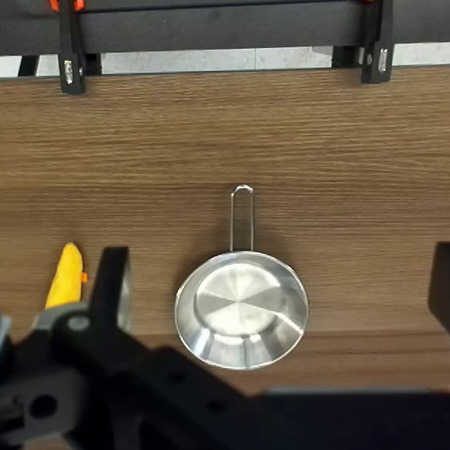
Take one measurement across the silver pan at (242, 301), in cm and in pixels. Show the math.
Actual span ≈ 11.9 cm
Opposite edges: (205, 262), (307, 317)
Span in the image = √((307 - 205)² + (317 - 262)²) = 116 px
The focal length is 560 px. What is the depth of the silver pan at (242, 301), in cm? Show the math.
Distance = focal length · actual span / span in the image = 560 · 11.9 / 116 = 57.4 cm
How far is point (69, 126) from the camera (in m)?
0.528
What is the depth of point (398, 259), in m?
0.580
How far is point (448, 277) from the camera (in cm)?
15.4
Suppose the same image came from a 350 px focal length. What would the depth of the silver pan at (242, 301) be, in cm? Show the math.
Distance = focal length · actual span / span in the image = 350 · 11.9 / 116 = 35.9 cm
